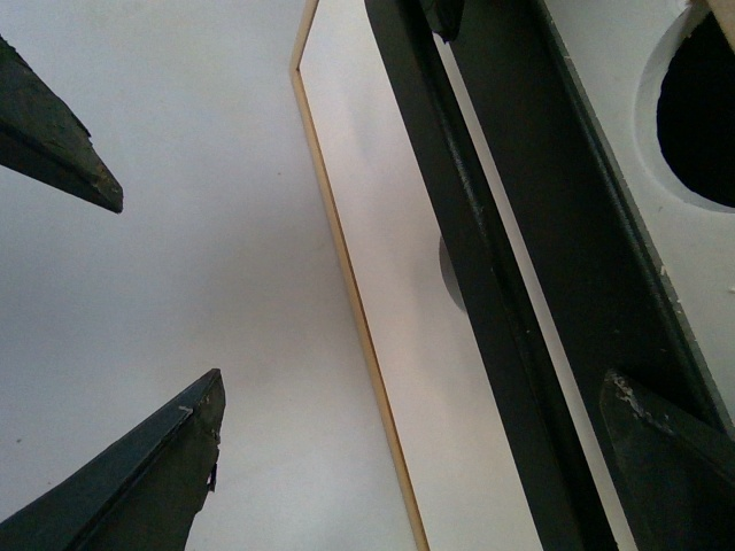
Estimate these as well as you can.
Query: For the tool to point directly at the handle @ (482,287), does it move up or down in the camera picture?
Result: up
Query: Is the target, the handle @ (482,287), left or right of where the fingers are?
Result: right
